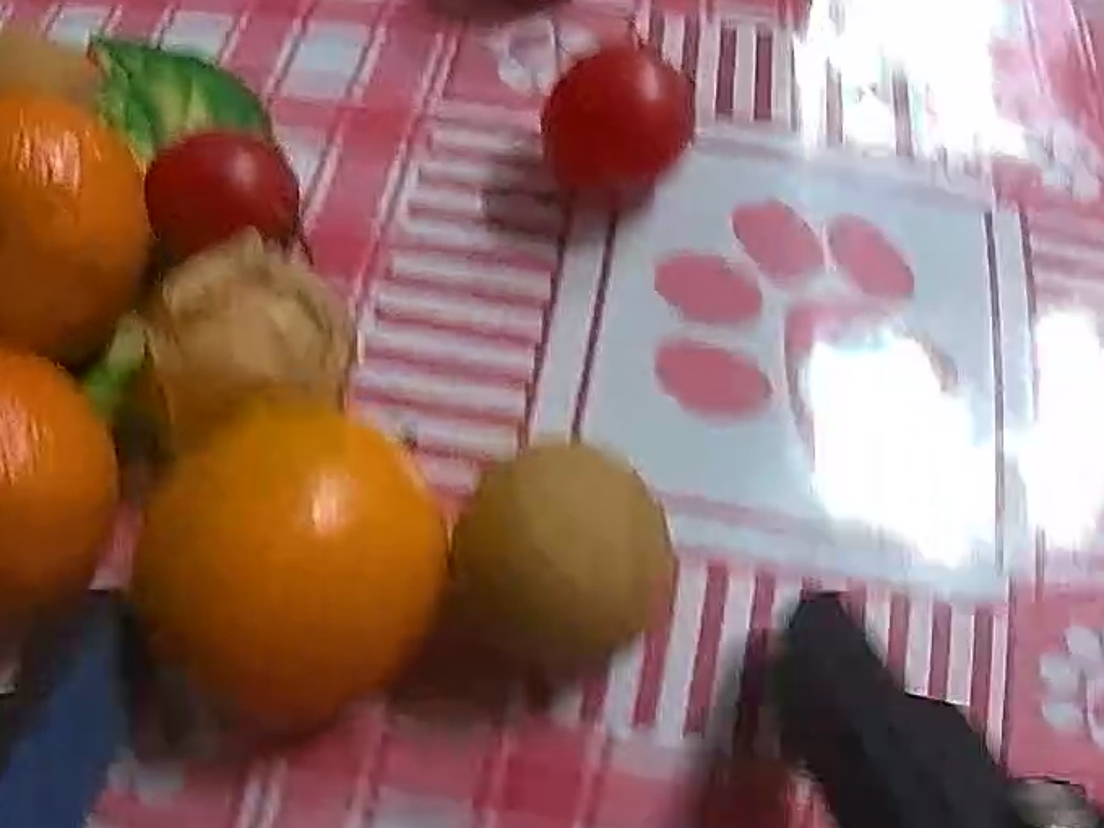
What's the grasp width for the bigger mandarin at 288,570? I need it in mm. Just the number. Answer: 33
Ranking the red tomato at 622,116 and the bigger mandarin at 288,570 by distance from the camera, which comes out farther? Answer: red tomato
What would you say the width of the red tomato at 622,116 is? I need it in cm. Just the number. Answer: 2.1
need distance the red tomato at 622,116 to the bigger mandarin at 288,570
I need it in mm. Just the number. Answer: 80
